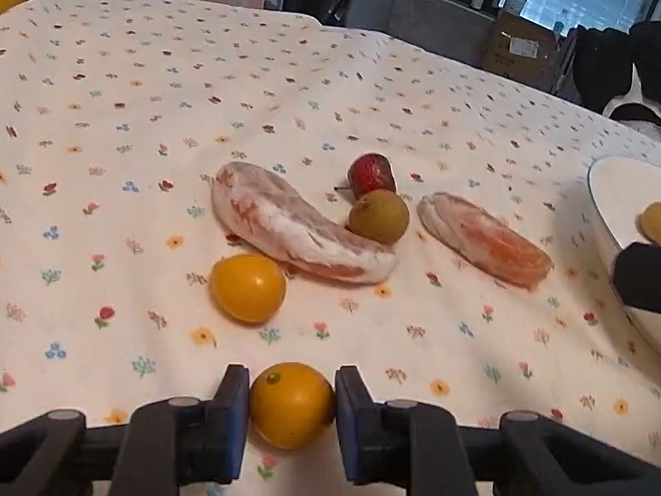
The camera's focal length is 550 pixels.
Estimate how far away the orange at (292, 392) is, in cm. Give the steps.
Real size ≈ 2.3 cm
Endpoints: (292, 362), (292, 449)
Size in pixels = 449 - 362 = 87 px
Depth = focal length · real size / size in pixels = 550 · 2.3 / 87 = 14.5 cm
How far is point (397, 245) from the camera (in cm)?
25.4
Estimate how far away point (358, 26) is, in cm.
231.3
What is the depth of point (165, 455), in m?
0.08
